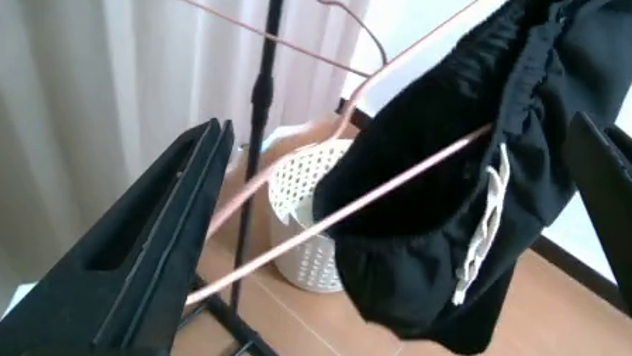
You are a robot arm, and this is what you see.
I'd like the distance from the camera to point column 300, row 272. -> 1.36 m.
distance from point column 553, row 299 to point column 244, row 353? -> 1.08 m.
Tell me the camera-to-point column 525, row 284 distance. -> 1.61 m.
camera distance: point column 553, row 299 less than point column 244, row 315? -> Nope.
